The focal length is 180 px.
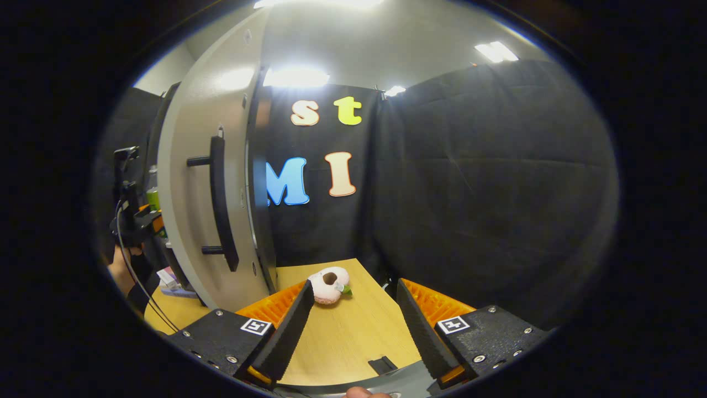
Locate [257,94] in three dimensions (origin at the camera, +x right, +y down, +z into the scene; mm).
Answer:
(-258, -329, 328)

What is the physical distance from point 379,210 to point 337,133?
0.615 m

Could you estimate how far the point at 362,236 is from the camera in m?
1.092

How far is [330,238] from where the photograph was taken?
0.989 metres

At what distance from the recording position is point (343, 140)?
1.060 m

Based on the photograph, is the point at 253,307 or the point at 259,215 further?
the point at 259,215

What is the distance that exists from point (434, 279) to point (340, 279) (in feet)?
1.562

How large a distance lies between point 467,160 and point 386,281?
959 millimetres

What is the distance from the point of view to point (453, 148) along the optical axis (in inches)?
27.64

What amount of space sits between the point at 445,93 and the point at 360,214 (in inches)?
38.17

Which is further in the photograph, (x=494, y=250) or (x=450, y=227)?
(x=450, y=227)

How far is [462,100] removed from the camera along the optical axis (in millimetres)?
614

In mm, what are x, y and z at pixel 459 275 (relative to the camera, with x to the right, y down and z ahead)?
(470, 365, 631)

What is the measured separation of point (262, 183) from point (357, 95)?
1.052 metres

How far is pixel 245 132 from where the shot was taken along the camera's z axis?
1.100 ft

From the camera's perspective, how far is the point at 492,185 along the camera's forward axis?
55.0cm

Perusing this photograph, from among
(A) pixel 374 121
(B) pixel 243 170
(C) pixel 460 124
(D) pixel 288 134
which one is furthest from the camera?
(A) pixel 374 121

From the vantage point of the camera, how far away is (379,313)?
19.55 inches

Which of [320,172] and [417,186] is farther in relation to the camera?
[320,172]

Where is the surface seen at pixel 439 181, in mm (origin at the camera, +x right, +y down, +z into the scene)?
(404, -116, 764)

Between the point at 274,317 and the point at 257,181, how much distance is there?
0.439 m

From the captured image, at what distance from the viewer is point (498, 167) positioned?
0.524 m

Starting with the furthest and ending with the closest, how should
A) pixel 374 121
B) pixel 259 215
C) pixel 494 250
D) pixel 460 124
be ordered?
pixel 374 121 → pixel 460 124 → pixel 494 250 → pixel 259 215
